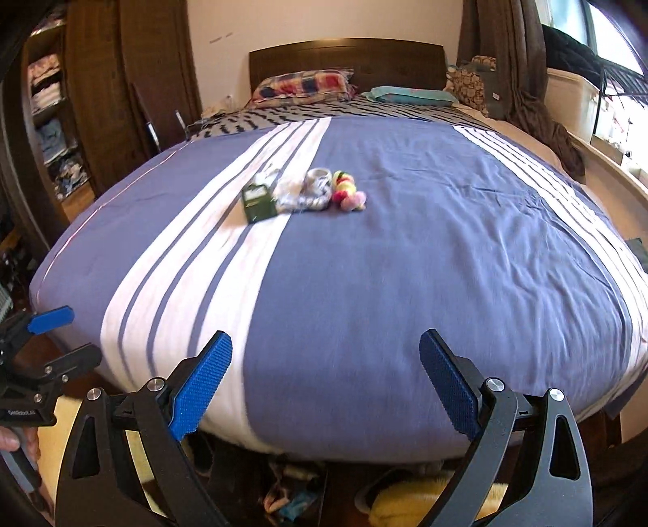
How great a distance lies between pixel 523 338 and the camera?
0.488 ft

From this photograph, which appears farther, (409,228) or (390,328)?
(409,228)

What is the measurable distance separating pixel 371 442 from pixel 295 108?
58.09 inches

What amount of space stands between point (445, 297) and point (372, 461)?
0.148 meters

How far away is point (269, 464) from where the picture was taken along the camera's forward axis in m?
0.443

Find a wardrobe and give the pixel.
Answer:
[101, 93]

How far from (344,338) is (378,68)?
189.8 centimetres

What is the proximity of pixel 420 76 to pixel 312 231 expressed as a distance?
6.023 ft

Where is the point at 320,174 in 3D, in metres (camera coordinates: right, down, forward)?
(-0.005, -0.133, 0.341)

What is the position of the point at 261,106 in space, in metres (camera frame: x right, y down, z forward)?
(-0.390, -1.008, 1.297)

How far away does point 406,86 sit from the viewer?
1379 millimetres

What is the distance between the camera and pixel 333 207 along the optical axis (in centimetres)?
29.9

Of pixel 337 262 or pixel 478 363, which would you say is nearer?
pixel 478 363

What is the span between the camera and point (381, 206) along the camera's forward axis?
286 millimetres

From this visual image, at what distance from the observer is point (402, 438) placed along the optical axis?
14.2 cm

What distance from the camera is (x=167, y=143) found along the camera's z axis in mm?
1344

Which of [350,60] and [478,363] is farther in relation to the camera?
[350,60]

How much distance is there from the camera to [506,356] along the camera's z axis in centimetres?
14.4
